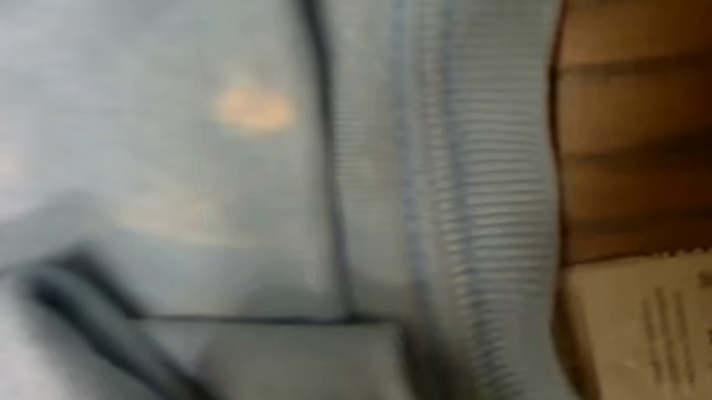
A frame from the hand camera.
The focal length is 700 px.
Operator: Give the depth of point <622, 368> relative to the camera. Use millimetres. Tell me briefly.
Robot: The camera sees point <622, 368> at a depth of 99 millimetres.
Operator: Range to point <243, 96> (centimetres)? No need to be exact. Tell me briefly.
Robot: Point <243, 96> appears at a camera distance of 11 centimetres.
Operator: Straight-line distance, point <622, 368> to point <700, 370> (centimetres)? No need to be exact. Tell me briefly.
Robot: The Euclidean distance from point <622, 368> to point <700, 370> measures 1 centimetre.
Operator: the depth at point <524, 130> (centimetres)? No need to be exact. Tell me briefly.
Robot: In this image, the depth of point <524, 130> is roughly 9 centimetres.
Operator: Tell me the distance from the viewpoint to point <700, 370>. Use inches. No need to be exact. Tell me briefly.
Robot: The distance from the camera to point <700, 370> is 4 inches.
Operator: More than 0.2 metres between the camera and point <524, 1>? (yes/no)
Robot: no
